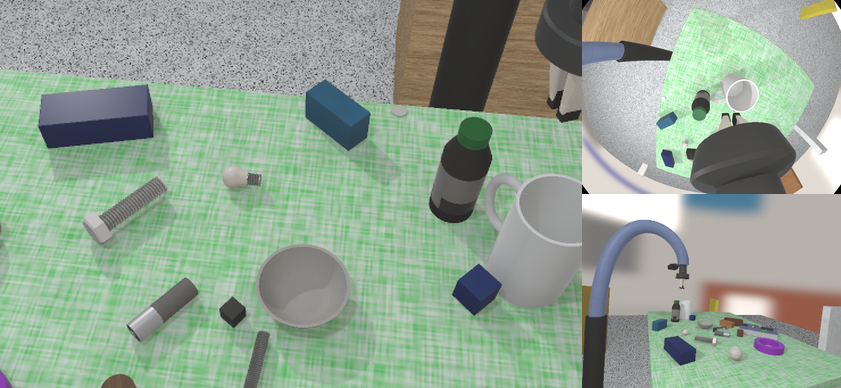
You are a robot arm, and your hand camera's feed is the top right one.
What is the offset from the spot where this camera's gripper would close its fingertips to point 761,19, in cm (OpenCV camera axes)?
(69.5, -114.4, 80.9)

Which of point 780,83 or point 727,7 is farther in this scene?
point 727,7

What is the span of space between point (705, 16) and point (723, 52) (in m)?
0.13

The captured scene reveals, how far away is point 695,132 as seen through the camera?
0.37 meters

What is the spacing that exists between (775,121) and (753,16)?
138.4cm

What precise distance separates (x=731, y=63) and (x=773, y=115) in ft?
0.93

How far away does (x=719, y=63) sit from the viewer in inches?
11.27

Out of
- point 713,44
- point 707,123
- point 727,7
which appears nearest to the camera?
point 713,44

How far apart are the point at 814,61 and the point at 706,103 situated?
2.46m

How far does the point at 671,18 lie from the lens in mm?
941

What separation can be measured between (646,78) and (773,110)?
153.6 centimetres

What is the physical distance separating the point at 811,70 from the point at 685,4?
2515 mm

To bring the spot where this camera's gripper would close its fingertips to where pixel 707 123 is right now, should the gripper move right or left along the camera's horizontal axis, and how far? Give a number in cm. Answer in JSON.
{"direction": "left", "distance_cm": 4.1}

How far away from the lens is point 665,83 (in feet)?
0.99

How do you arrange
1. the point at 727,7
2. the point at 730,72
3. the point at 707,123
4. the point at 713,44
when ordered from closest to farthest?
the point at 713,44 < the point at 730,72 < the point at 707,123 < the point at 727,7

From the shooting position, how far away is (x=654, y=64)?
1.15 metres

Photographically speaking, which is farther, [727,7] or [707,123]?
[727,7]

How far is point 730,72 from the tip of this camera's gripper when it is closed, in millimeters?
198

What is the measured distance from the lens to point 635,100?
1.32 metres

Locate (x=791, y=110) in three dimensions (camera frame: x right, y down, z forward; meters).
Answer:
(0.381, 0.067, 0.350)

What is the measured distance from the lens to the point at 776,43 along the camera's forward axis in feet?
3.46

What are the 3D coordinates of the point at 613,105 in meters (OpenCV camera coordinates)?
(-2.136, 0.172, 1.350)

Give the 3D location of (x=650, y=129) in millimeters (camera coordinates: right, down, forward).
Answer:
(-1153, 617, 1520)

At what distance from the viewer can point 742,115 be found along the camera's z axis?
34.7 centimetres

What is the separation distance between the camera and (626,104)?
52.93 inches
